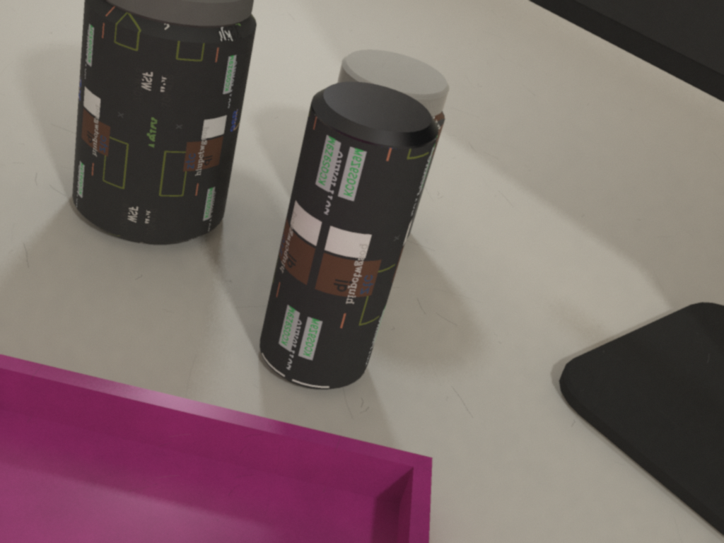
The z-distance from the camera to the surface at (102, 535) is 0.324 m.
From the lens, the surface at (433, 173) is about 0.634 m away.
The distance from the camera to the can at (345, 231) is 0.367 m.
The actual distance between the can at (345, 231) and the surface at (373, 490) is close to 0.105 m.
